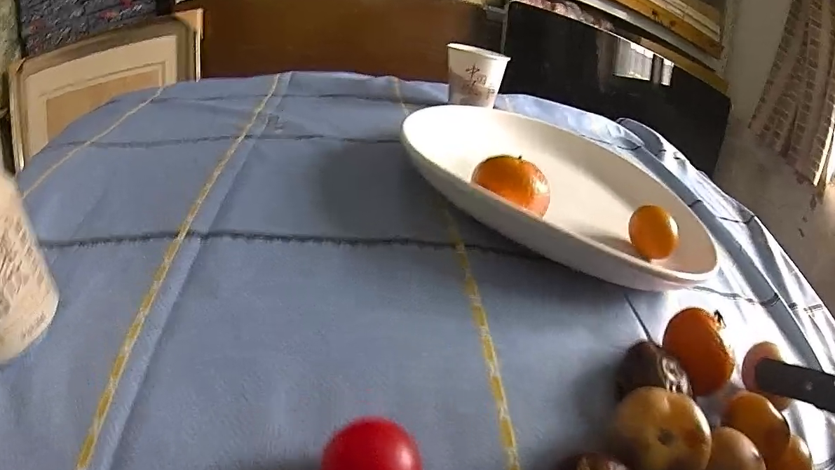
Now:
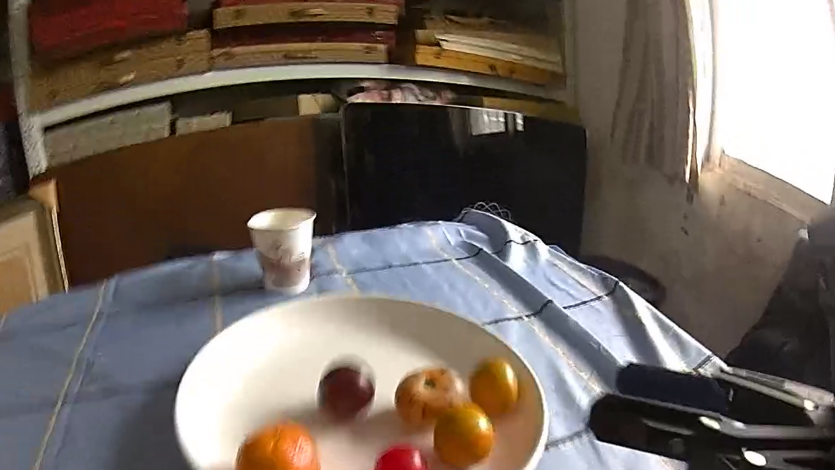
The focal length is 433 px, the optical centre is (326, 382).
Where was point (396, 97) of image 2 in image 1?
[559, 9]
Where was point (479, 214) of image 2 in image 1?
[635, 124]
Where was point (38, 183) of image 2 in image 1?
[185, 8]
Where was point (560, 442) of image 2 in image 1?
[716, 293]
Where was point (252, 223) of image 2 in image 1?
[452, 44]
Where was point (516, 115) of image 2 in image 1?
[666, 66]
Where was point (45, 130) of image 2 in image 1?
out of view
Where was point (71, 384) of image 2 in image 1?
[254, 127]
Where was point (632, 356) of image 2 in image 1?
[763, 272]
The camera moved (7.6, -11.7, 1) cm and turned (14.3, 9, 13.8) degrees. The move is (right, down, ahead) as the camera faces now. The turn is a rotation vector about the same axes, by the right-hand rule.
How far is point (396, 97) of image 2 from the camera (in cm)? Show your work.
Match in image 1: (559, 9)
Lens distortion: too large to triangulate
Estimated depth ≈ 114.0 cm
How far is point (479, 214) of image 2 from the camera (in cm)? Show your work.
Match in image 1: (635, 124)
Lens distortion: too large to triangulate
Estimated depth ≈ 66.5 cm
